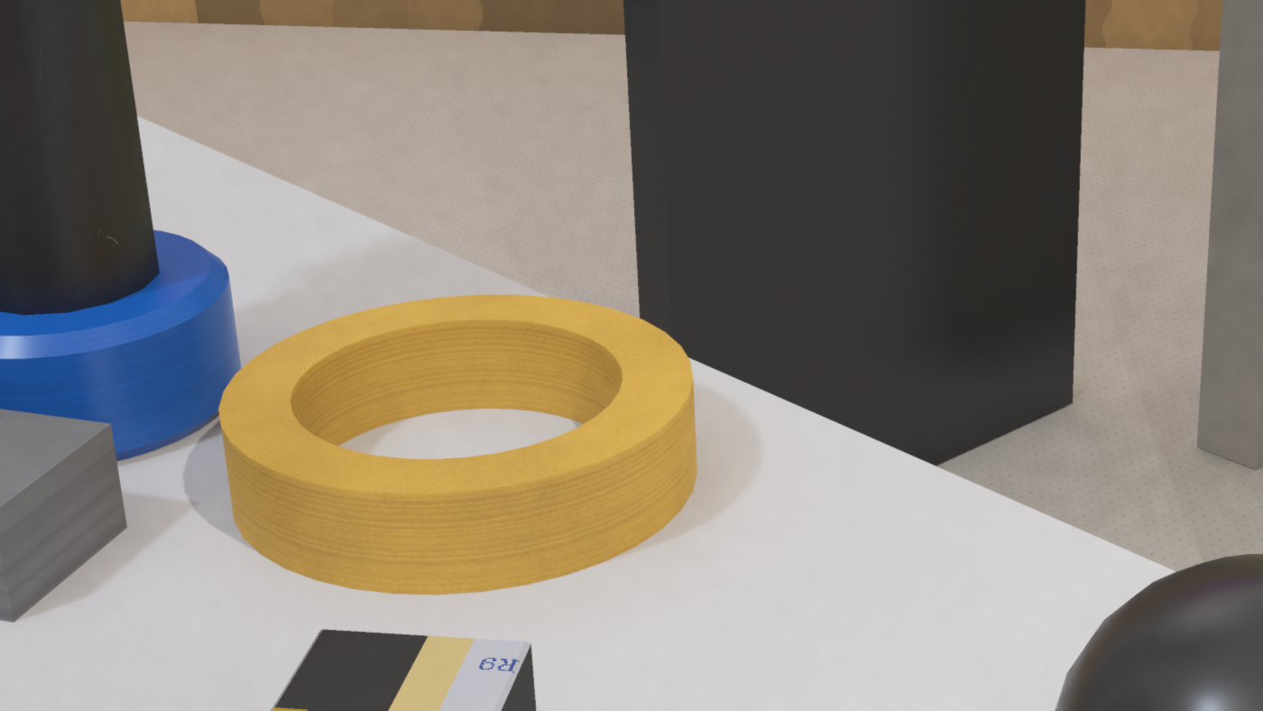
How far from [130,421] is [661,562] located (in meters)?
0.139

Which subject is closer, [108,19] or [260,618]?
[260,618]

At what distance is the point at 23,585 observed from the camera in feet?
1.569

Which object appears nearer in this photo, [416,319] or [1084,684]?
[1084,684]

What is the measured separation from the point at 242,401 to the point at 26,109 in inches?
3.31

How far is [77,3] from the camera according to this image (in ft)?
1.699

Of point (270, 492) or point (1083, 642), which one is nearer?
point (1083, 642)

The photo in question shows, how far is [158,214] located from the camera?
0.705m

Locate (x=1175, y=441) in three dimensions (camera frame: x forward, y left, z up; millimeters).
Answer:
(2473, -594, -94)

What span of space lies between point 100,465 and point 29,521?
0.089 feet

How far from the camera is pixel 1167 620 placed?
335 mm

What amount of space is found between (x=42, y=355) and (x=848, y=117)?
1723mm

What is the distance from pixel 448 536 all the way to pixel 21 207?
0.457 feet

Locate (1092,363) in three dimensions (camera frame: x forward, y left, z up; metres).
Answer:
(2.671, -0.544, -0.009)

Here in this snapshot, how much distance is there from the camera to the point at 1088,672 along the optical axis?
13.48 inches

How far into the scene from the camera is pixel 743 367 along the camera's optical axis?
2.206m

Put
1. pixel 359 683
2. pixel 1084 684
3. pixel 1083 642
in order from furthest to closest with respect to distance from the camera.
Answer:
pixel 1083 642 > pixel 359 683 > pixel 1084 684

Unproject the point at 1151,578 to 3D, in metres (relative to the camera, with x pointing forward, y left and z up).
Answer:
(0.470, -0.108, -0.046)

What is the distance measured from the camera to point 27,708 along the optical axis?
0.445m

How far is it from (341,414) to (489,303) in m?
0.047

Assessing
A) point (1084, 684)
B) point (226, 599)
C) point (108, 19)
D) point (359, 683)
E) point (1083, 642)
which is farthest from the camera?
point (108, 19)

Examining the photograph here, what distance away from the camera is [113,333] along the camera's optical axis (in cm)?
53.2

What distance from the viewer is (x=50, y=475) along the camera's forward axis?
48.4 centimetres
